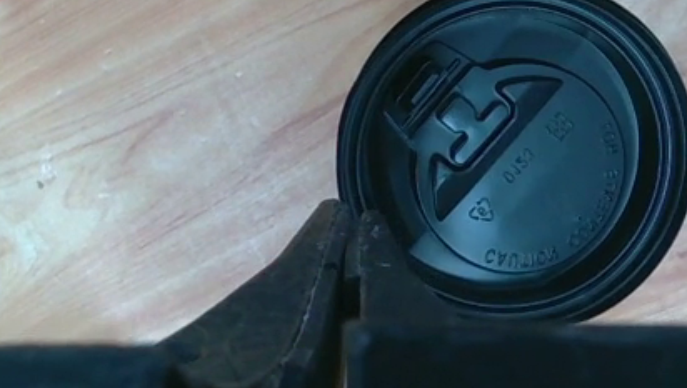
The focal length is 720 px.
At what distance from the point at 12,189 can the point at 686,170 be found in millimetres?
220

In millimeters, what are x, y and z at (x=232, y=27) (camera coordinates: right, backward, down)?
(-35, -230, -54)

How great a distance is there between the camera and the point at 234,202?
24.7cm

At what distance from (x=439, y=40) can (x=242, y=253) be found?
0.352ft

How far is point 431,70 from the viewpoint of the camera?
0.621ft

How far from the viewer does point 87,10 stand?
0.772 feet

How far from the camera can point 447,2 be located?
0.610 feet

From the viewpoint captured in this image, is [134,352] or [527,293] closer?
[134,352]

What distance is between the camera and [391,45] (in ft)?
0.626

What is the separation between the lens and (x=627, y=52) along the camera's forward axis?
181mm

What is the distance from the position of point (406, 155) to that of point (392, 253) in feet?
0.277

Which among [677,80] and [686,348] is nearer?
[686,348]

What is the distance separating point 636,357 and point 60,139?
244mm

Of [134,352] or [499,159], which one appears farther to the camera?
[499,159]

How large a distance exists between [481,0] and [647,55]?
0.046 metres

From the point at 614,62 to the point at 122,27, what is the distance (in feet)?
0.507

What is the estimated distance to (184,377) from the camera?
0.043 meters

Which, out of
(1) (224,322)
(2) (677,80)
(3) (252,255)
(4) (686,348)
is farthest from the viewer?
(3) (252,255)

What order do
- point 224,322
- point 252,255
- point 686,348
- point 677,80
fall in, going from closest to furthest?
point 686,348
point 224,322
point 677,80
point 252,255

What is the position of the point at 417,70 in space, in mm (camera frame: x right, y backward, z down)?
(20, -190, -33)

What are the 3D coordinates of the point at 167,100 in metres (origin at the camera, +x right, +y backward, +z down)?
(-0.058, -0.240, -0.032)

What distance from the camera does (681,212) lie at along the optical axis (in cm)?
18.7

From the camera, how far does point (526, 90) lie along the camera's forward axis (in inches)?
7.32
